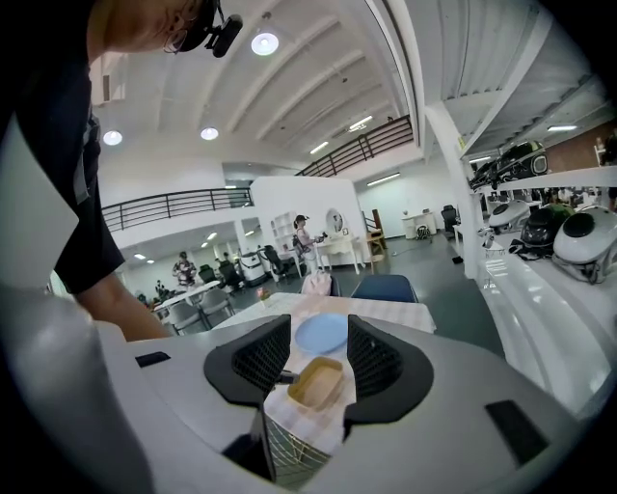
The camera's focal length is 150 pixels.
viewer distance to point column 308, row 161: 7.54 m
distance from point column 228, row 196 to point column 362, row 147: 5.06 m
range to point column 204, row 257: 5.42 m
